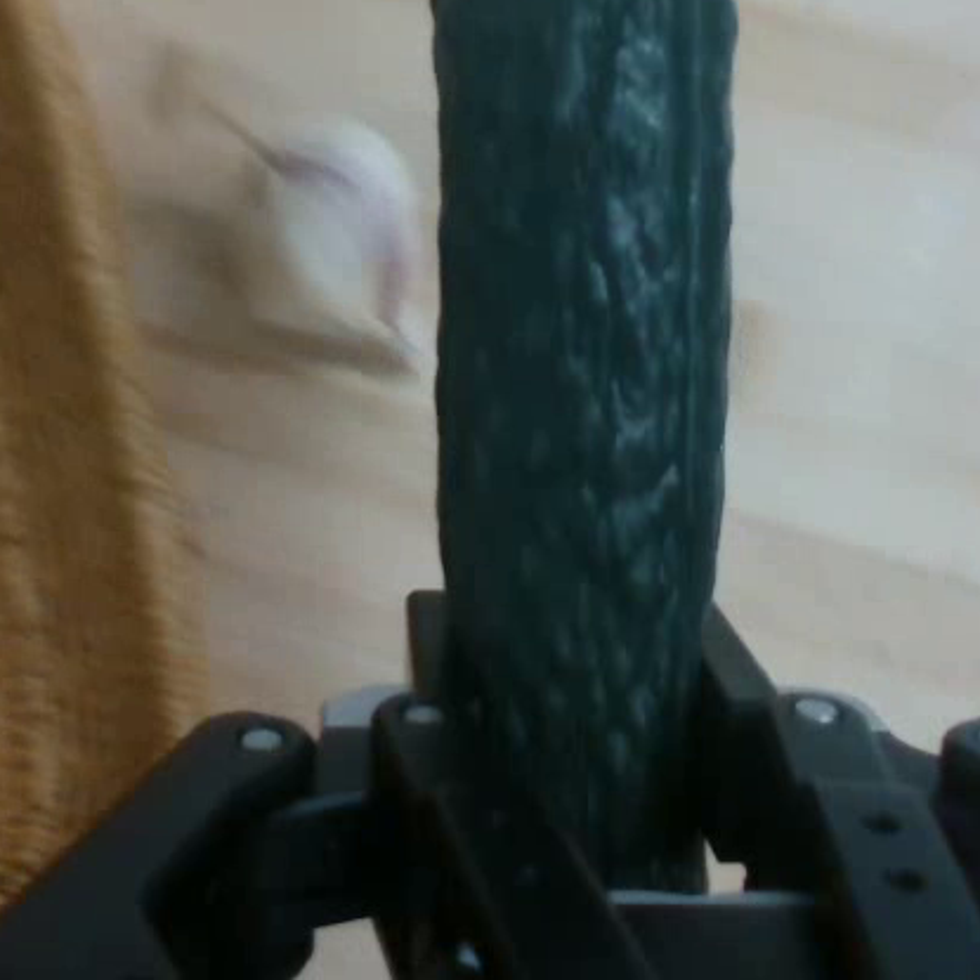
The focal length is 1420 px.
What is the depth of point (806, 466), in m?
0.340
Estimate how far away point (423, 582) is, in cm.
34.3
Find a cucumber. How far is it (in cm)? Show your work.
Location: (584, 1)
Opposite edges: (439, 369), (722, 364)
Size in pixels = √((722 − 439)² + (369 − 364)²) = 283 px
Physical size ≈ 2.8 cm
Distance from the camera = focal length × physical size / size in pixels = 1420 × 2.8 / 283 = 14.0 cm
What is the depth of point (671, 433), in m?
0.141
